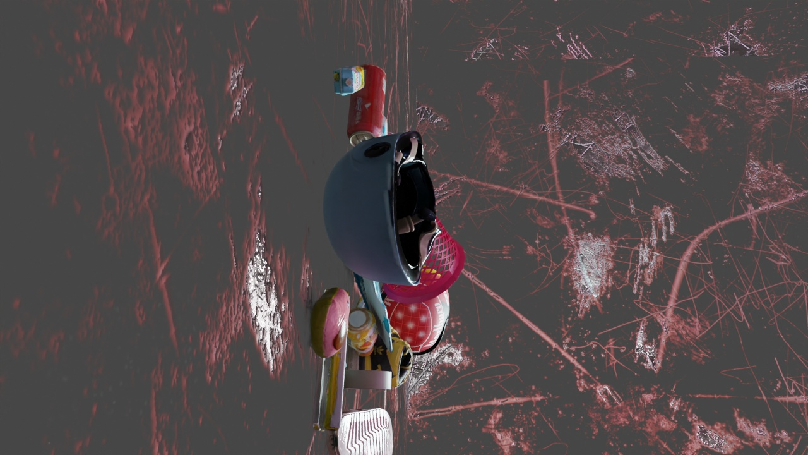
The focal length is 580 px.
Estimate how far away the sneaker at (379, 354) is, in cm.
117.9
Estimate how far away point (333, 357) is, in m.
0.853
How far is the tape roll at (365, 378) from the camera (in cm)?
100.4
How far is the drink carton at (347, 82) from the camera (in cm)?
99.5
